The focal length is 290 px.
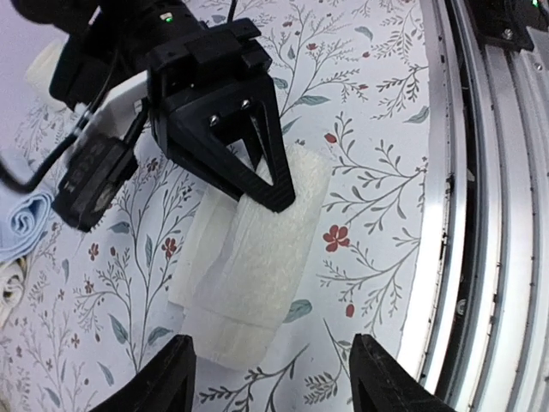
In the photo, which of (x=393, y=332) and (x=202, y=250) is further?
(x=202, y=250)

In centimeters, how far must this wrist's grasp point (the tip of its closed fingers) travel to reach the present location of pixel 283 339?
9.1

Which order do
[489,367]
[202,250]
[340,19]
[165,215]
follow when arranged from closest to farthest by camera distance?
1. [489,367]
2. [202,250]
3. [165,215]
4. [340,19]

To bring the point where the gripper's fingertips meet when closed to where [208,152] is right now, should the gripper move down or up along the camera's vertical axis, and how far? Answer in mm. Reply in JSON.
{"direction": "up", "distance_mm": 78}

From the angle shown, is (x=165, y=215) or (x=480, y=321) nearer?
(x=480, y=321)

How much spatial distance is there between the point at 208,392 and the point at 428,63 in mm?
329

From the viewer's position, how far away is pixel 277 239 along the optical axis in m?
0.16

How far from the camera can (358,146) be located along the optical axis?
0.699 ft

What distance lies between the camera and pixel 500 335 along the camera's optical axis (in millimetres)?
135

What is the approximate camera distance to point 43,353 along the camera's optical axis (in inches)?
8.86

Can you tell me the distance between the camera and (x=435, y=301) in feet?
0.55

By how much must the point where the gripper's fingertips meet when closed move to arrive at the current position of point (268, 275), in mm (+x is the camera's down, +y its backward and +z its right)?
(-11, -65, -2)

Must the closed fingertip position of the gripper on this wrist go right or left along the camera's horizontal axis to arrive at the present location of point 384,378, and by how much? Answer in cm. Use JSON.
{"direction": "right", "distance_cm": 3.1}

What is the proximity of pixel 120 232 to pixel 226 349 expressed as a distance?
0.536ft

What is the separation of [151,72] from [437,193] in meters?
0.19

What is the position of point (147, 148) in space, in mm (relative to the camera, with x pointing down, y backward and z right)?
(-55, -277, -126)

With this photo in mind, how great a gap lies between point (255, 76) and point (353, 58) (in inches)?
5.49

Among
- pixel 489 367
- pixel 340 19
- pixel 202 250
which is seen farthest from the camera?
pixel 340 19

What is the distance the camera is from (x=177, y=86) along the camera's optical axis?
14.4 centimetres

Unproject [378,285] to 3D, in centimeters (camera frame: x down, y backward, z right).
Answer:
(5.3, -17.3, 6.8)

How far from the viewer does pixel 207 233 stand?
220 millimetres

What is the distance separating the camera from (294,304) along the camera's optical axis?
0.602 feet

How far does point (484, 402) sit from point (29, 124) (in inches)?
29.01

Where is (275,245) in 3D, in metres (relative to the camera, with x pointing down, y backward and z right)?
(0.025, -0.163, 0.002)

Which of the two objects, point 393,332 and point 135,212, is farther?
point 135,212

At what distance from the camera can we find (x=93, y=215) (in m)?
0.14

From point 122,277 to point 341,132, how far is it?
22.3 centimetres
